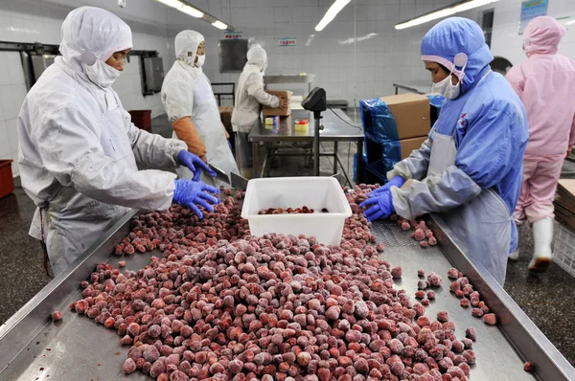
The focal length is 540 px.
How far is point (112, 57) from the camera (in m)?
2.13
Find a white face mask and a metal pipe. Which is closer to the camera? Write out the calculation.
White face mask: at (101, 73), depth ≈ 210.5 cm
Metal pipe: at (316, 143), depth ≈ 327.4 cm
Depths: 210.5 < 327.4
Closer: white face mask
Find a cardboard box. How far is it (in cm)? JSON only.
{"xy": [410, 114], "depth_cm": 326.4}
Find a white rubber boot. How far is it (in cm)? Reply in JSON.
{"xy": [541, 245], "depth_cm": 300.6}
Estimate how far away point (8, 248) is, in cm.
342.9
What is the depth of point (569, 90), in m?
3.10
